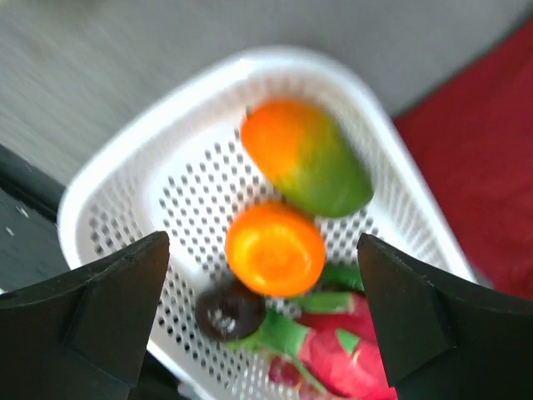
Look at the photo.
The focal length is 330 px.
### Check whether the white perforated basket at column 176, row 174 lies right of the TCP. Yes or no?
No

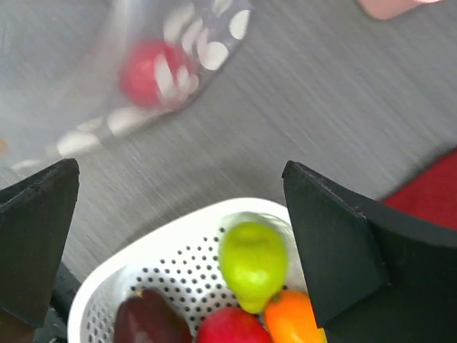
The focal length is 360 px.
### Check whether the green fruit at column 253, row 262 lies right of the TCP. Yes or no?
Yes

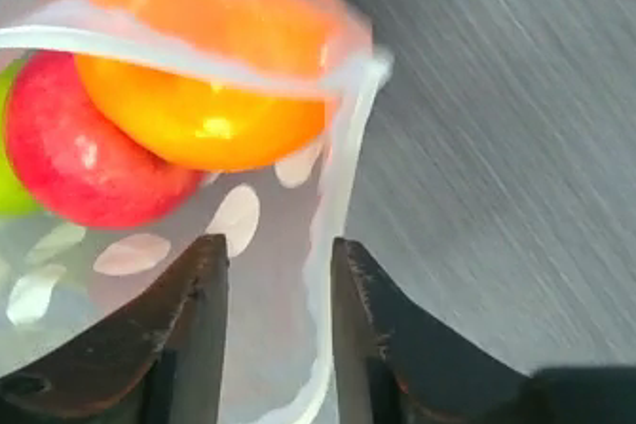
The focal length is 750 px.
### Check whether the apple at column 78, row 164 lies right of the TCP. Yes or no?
No

